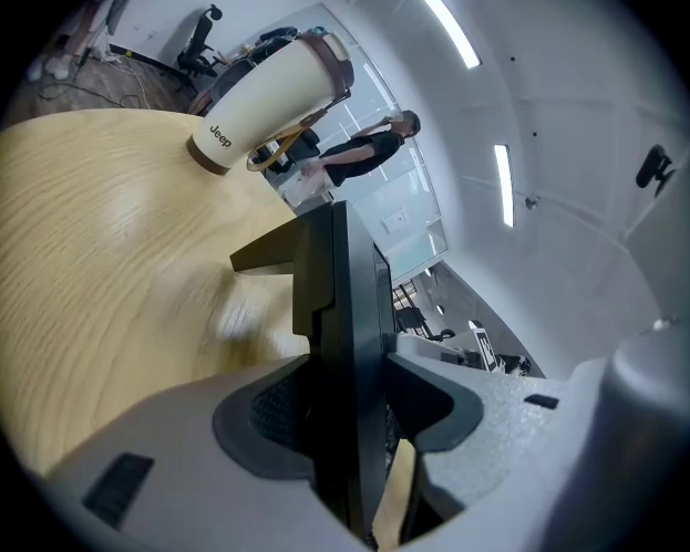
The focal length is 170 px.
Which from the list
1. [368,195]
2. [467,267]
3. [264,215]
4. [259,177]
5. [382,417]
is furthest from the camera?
[467,267]

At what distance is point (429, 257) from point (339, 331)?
403.0 centimetres

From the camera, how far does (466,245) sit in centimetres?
343.8

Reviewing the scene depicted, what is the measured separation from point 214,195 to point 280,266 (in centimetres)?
13.4

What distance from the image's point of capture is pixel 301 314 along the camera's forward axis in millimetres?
88

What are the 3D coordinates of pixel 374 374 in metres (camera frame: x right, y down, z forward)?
(0.015, 0.051, 0.079)

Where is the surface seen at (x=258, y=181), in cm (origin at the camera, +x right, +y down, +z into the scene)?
(-15.5, -16.8, 25.8)

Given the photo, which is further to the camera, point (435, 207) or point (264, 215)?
point (435, 207)

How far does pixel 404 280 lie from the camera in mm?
3762

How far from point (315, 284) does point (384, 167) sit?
297.3 centimetres

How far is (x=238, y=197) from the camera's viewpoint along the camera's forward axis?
0.603 feet

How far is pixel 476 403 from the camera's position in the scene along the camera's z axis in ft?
0.128

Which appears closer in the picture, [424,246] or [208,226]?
[208,226]

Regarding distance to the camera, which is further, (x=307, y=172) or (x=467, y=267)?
(x=467, y=267)

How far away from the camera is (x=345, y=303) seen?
7.8 cm

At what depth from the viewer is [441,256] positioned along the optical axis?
3.568m

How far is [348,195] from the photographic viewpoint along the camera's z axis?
2.579 meters

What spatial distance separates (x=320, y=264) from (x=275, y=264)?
0.118 ft

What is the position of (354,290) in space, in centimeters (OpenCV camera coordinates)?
(0.5, 0.7, 8.1)

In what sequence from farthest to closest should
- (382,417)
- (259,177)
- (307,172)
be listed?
(307,172) > (259,177) > (382,417)

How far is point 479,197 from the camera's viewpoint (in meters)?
2.464

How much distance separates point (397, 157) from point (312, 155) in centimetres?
135.6

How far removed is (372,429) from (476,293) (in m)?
3.781
